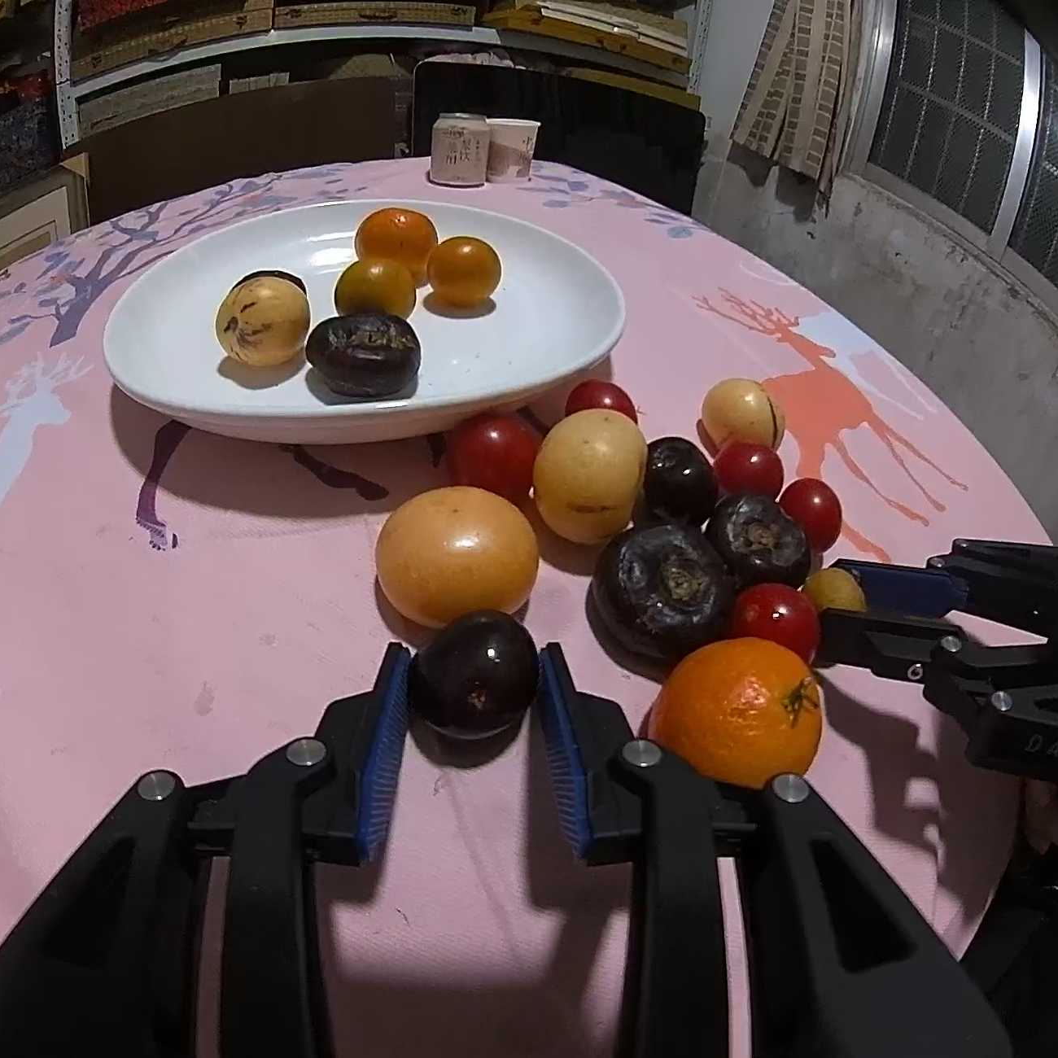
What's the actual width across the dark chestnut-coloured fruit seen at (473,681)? 1.2 inches
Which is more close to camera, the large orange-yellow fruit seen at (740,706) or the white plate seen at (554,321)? The large orange-yellow fruit
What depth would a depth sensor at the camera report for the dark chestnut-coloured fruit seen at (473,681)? 4.2 inches
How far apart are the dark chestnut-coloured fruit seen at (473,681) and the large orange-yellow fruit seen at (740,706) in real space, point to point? 2.4 inches
